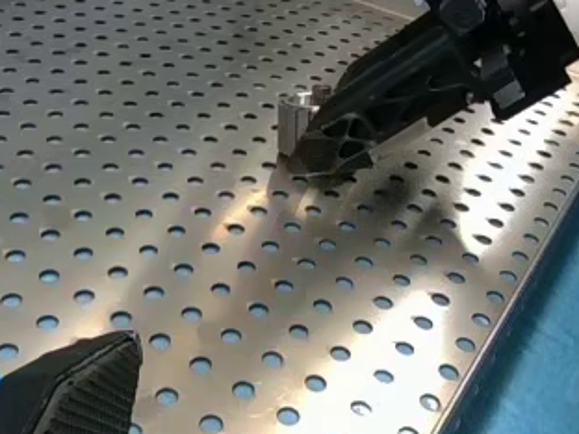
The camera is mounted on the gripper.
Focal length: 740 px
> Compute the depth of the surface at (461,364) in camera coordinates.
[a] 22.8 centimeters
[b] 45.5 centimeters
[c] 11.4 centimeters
[a]
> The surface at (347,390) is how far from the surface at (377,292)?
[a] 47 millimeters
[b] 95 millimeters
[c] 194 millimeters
[a]
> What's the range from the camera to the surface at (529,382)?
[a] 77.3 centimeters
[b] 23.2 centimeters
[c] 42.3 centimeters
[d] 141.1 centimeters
[b]
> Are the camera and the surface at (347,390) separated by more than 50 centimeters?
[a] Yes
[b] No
[b]
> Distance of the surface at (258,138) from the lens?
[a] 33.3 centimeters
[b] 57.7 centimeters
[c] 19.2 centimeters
[a]
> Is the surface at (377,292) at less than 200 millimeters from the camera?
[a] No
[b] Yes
[a]
